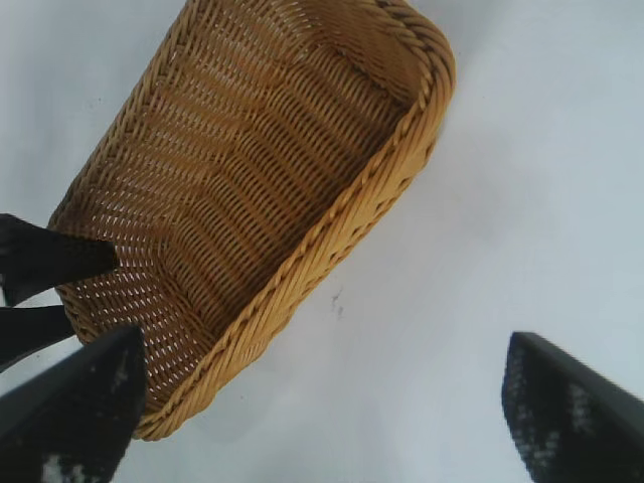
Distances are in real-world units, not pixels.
The point at (496, 361) and the point at (95, 315) sit about 252 millimetres from each other.
The distance from the camera to the point at (502, 269) comes out to 284 millimetres.
Along the camera's viewing axis, the point at (89, 201) is 351 millimetres out.
Between the point at (78, 413) and the point at (496, 361), the object deeper in the scene is the point at (496, 361).
Depth-wise, of the point at (107, 432) and the point at (95, 315), the nearer is the point at (107, 432).
